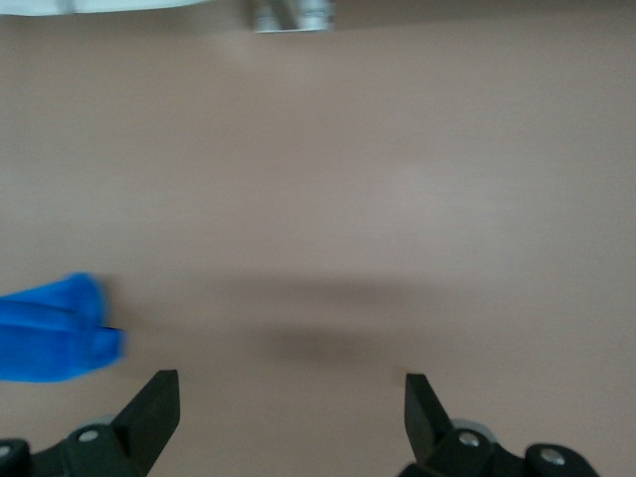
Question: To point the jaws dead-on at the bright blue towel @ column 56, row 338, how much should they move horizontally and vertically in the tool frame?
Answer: The gripper should go 31.0 cm to the left and 9.5 cm down.

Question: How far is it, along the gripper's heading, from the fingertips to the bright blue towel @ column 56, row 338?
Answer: About 29.6 cm, forward only.

